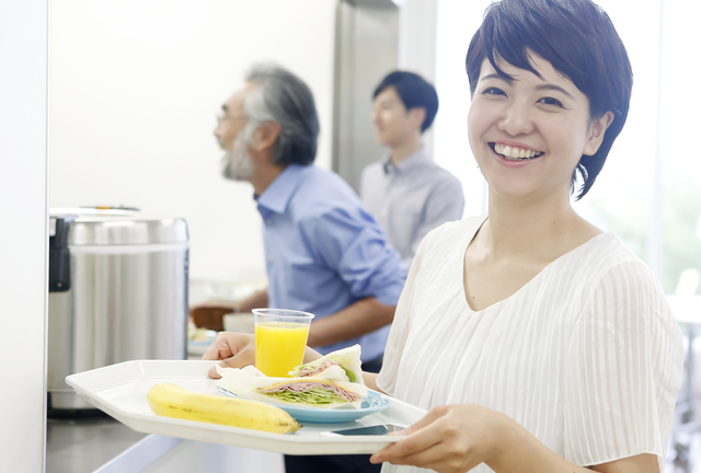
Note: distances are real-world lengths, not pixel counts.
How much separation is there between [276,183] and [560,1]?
3.94 feet

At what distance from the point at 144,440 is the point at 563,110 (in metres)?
0.87

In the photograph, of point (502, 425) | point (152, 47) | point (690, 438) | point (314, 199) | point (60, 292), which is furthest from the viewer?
point (690, 438)

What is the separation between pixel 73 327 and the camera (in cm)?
112

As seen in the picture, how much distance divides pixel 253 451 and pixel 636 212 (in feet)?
15.0

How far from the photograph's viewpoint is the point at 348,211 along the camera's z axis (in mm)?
1903

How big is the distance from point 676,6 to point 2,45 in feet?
17.9

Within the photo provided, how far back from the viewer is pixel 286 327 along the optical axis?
3.46 feet

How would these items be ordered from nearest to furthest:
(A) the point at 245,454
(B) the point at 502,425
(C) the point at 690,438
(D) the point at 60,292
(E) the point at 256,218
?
(B) the point at 502,425, (D) the point at 60,292, (A) the point at 245,454, (E) the point at 256,218, (C) the point at 690,438

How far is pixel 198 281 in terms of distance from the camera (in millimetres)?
2553

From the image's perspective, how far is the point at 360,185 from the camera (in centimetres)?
382

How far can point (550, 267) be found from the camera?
3.40 feet

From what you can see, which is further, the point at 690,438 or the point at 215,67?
the point at 690,438

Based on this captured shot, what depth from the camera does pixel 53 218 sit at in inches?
44.4

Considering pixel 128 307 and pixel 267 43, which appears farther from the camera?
pixel 267 43

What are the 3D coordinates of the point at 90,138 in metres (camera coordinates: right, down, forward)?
(-0.85, -0.32, 2.08)

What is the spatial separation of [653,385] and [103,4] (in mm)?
2055

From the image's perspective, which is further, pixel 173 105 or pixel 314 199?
pixel 173 105

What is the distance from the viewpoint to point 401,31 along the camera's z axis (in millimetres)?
3965

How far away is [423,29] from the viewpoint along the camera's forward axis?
196 inches

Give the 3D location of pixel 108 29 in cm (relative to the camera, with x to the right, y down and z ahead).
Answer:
(-83, -72, 220)

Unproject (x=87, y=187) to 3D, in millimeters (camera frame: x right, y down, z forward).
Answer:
(-847, -157, 2055)

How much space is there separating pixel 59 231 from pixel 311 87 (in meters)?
2.59
